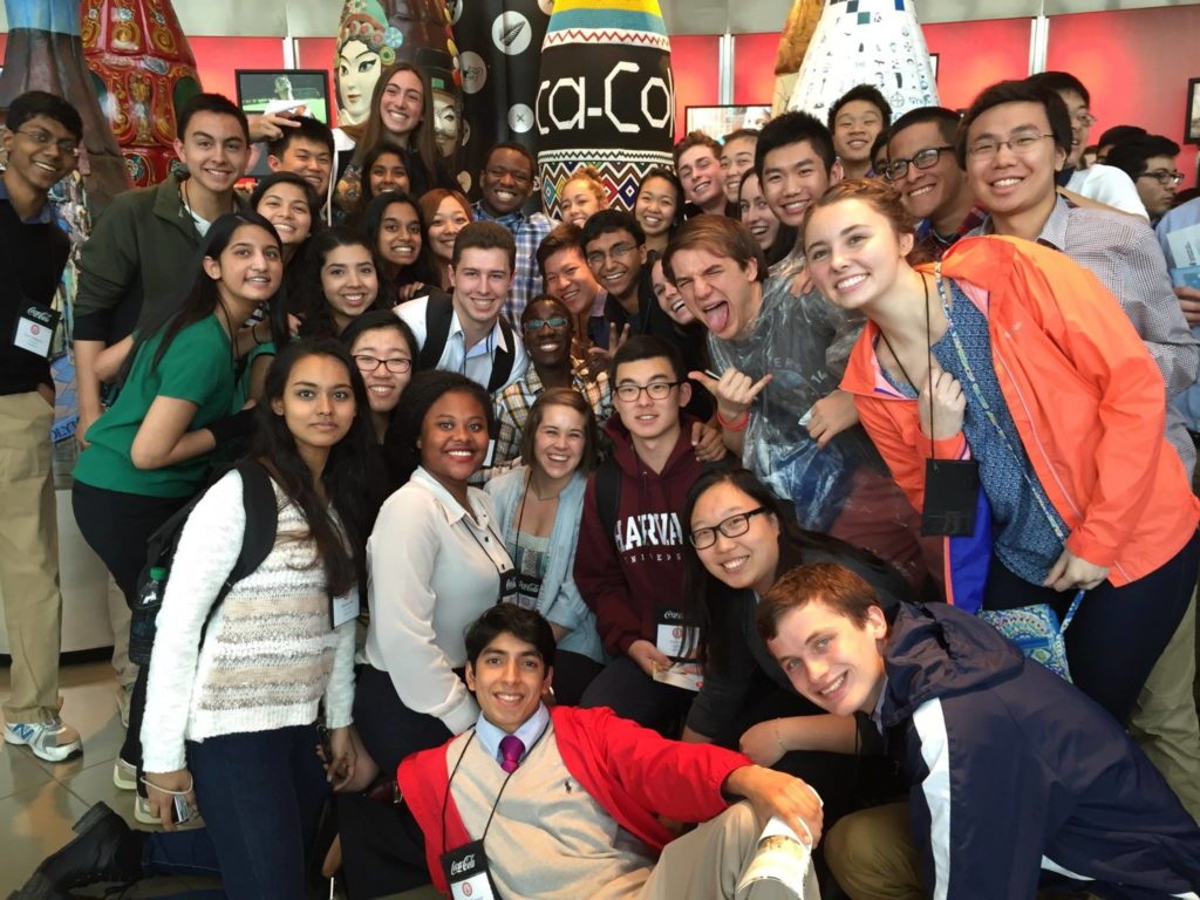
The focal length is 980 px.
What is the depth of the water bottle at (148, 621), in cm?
221.9
